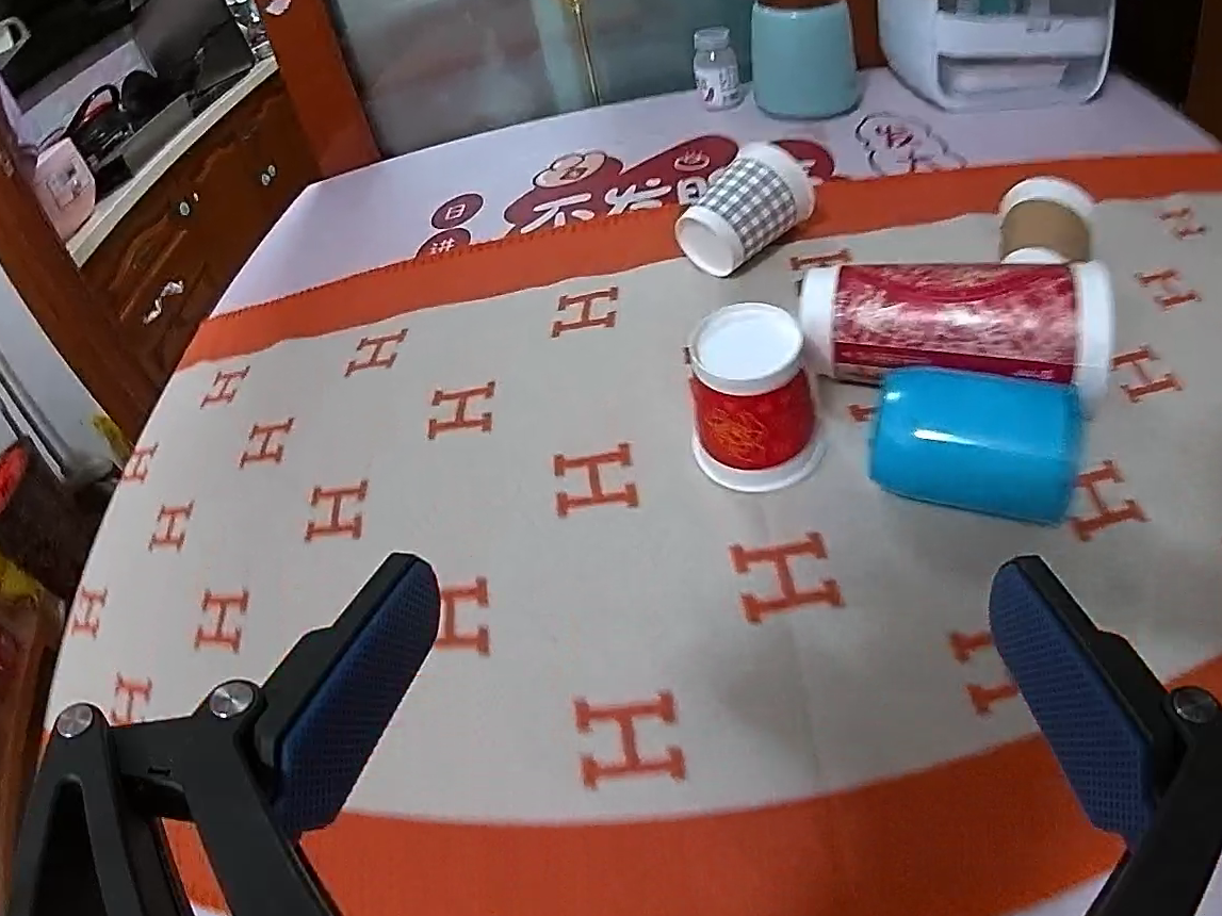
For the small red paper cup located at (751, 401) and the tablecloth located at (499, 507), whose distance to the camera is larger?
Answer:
The tablecloth is deeper.
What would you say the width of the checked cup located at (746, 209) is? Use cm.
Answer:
I'd put it at 6.5 centimetres.
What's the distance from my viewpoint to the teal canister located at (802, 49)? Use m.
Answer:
About 0.593 metres from the camera.
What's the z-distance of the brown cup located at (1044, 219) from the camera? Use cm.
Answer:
Close to 38.8 centimetres.
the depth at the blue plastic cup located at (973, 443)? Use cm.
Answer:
I'd say 28.2 centimetres.
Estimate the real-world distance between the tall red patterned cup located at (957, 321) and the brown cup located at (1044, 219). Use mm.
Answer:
Around 142 millimetres.
